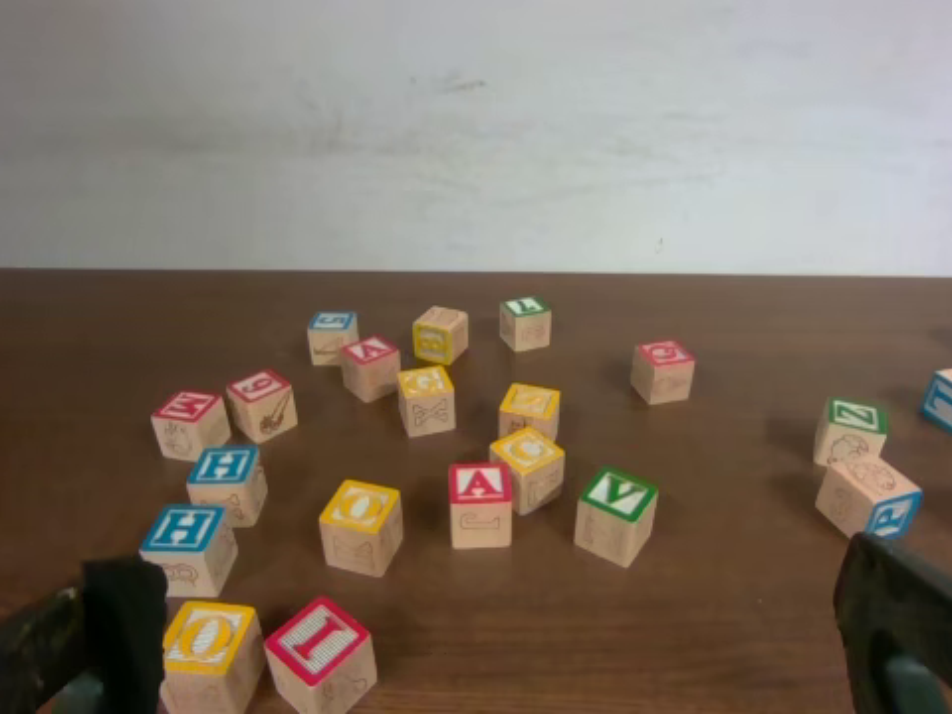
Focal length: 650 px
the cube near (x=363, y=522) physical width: 4.1 centimetres
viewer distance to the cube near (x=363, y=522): 29.7 centimetres
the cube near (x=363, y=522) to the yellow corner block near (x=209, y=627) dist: 7.6 centimetres
